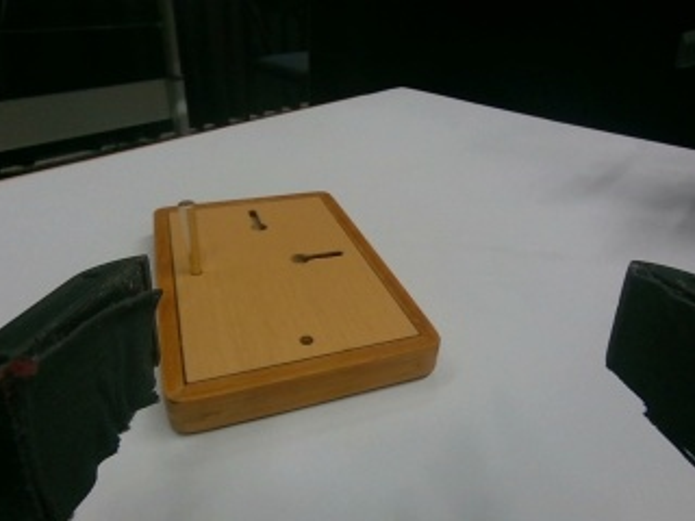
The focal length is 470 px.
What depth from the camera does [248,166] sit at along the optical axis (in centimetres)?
43.6

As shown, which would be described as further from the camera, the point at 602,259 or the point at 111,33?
the point at 111,33

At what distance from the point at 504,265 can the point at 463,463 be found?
15.6 cm

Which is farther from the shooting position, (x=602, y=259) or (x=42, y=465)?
(x=602, y=259)

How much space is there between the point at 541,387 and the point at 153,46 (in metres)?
2.091

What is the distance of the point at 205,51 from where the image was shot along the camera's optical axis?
2.418 metres

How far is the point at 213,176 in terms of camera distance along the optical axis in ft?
1.343

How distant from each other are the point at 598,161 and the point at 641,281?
1.541 ft

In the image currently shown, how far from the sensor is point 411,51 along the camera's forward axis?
1.144 metres

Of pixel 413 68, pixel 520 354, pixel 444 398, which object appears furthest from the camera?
pixel 413 68

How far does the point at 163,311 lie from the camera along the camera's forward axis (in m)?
0.220

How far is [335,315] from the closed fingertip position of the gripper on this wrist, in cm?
11.2

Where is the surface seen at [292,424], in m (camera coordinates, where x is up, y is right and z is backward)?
(-0.068, -0.023, -0.194)

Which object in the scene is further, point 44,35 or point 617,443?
point 44,35

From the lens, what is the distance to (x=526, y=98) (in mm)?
877

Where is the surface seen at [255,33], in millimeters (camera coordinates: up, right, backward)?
(1163, -474, -2400)

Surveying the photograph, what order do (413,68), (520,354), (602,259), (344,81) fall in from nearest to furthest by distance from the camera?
(520,354) → (602,259) → (413,68) → (344,81)

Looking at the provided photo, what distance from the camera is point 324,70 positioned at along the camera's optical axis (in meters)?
1.560

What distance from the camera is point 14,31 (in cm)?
149.0

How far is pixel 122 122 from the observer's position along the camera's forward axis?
5.916ft

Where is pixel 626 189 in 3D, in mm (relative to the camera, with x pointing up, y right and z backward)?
(64, 253, -429)

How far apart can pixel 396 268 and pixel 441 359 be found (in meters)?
0.082

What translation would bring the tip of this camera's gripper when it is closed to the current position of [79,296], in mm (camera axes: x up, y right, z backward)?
(2, -49, 43)

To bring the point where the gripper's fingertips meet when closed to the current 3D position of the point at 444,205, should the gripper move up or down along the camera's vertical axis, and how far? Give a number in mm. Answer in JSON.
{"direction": "up", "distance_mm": 52}

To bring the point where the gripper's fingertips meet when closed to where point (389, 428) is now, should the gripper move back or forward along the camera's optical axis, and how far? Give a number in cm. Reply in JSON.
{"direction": "forward", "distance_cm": 8.2}

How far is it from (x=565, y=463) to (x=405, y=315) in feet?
0.291

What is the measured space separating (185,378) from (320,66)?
1.566 meters
